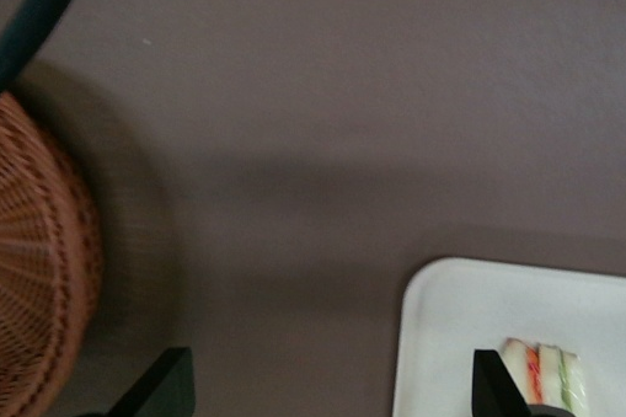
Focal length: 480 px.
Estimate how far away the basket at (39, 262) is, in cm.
31.3
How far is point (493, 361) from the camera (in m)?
0.14
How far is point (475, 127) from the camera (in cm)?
29.3
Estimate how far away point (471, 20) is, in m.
0.28
